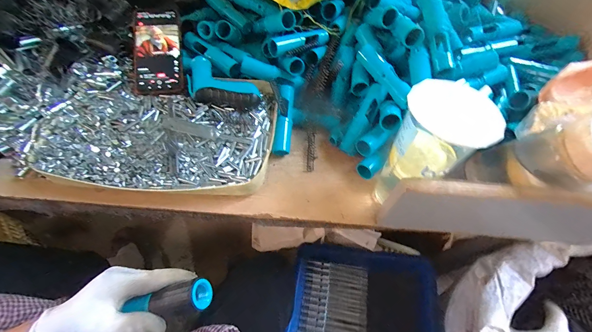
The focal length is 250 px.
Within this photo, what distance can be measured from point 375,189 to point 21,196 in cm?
52.6

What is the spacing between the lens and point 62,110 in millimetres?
400

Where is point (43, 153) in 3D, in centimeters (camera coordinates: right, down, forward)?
(-35.8, -1.8, 36.1)

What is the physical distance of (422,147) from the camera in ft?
1.012

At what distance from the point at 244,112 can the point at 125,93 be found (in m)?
0.205

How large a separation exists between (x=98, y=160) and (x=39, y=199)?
0.115 meters

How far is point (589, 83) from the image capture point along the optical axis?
33.2 cm

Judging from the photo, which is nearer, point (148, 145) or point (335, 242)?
point (148, 145)

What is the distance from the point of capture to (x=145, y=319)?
0.263m

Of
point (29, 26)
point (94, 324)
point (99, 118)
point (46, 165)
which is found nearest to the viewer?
point (94, 324)

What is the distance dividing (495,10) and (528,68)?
0.209 meters

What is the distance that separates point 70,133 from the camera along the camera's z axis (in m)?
0.376

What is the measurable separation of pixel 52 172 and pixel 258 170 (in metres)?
0.275

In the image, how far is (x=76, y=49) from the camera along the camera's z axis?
475mm

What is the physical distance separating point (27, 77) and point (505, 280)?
0.815 m

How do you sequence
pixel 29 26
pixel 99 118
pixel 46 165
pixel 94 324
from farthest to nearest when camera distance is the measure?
1. pixel 29 26
2. pixel 99 118
3. pixel 46 165
4. pixel 94 324

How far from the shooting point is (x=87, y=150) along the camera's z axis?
0.362 metres

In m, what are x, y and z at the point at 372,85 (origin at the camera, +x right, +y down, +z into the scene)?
(0.124, -0.131, 0.415)

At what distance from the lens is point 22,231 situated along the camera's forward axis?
2.694 ft

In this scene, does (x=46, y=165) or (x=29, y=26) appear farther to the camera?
(x=29, y=26)

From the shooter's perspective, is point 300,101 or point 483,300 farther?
point 300,101

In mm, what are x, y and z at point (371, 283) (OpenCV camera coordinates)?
(158, 247, 534)

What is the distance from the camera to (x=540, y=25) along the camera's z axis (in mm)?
521
